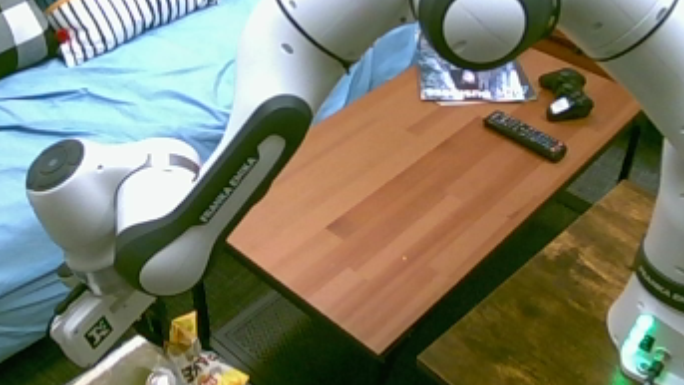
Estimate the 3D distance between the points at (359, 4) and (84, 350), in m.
0.511
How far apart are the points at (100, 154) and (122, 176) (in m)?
0.032
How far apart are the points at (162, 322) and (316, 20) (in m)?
0.495
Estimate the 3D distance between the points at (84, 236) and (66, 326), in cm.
12.5
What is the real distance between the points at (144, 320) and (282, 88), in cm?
41.5
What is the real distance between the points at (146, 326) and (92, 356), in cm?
8.6
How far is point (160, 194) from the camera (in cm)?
79.2
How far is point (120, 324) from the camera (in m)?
0.933
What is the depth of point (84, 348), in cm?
89.7
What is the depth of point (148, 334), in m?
0.991
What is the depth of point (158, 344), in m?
1.013
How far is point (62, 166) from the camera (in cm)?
79.8
